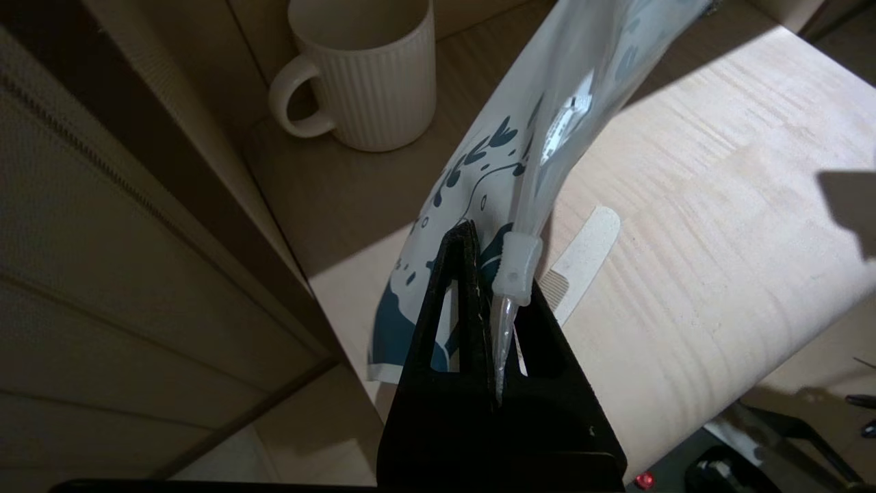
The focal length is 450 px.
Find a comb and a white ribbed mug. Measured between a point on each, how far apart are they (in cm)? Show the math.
Comb: pixel (585, 253), depth ~ 30.1 cm
White ribbed mug: pixel (369, 75), depth ~ 28.0 cm
Offset across the image ~ 18.1 cm
Depth offset = 30.1 - 28.0 = 2.1 cm
Distance = sqrt(offset across the image**2 + depth offset**2) = sqrt(18.1**2 + 2.1**2) = 18.2 cm
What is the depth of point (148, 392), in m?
0.66
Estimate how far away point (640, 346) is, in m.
0.28
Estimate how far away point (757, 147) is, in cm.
33.9
